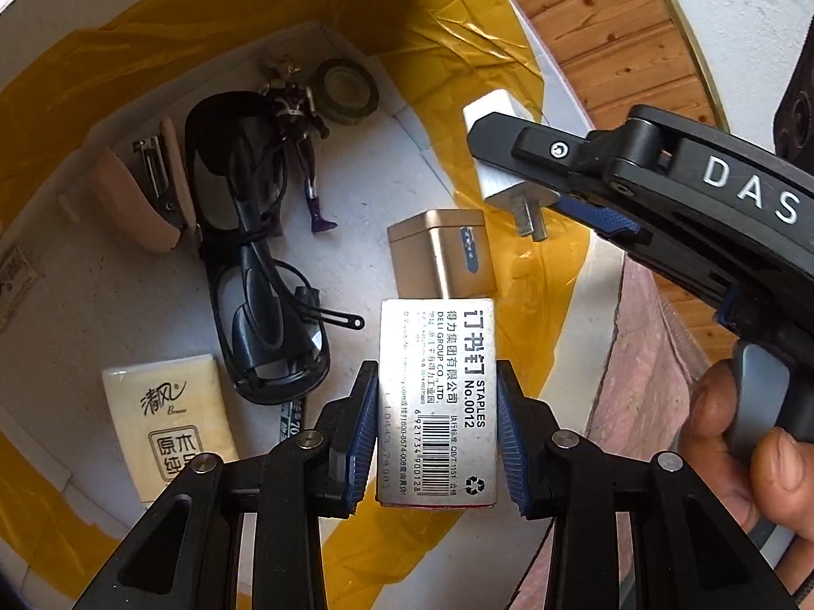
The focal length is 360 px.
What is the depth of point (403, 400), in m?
0.106
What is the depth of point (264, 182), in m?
0.157
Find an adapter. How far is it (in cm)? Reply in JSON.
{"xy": [516, 188], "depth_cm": 11.1}
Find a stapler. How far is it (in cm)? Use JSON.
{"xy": [147, 195], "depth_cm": 11.5}
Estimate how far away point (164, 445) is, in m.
0.102
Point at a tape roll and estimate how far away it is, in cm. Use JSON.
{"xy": [346, 91], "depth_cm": 20.4}
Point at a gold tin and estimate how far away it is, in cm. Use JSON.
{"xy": [441, 254], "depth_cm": 19.0}
